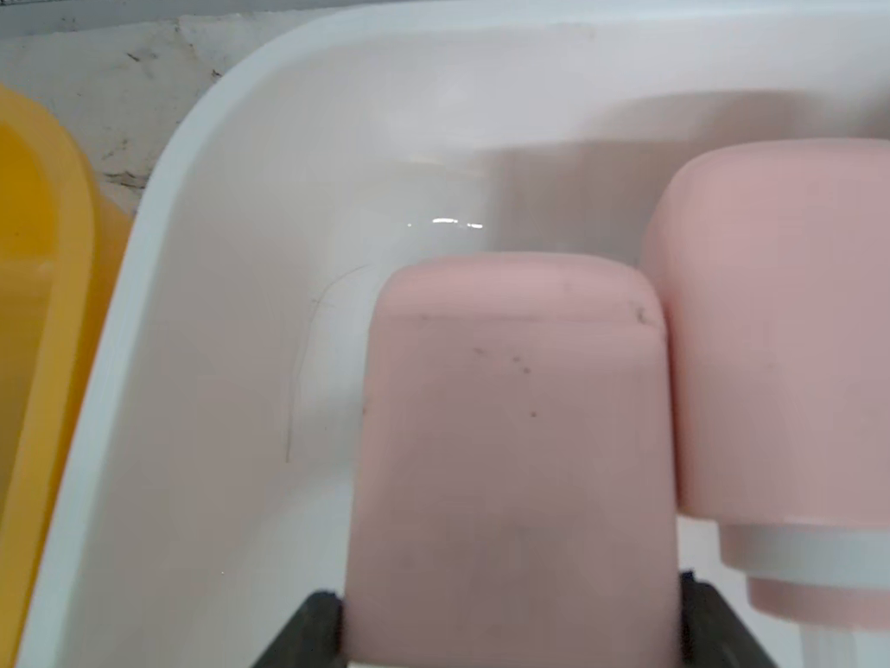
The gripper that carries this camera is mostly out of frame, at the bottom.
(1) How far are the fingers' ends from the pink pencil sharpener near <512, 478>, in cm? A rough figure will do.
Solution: approx 3 cm
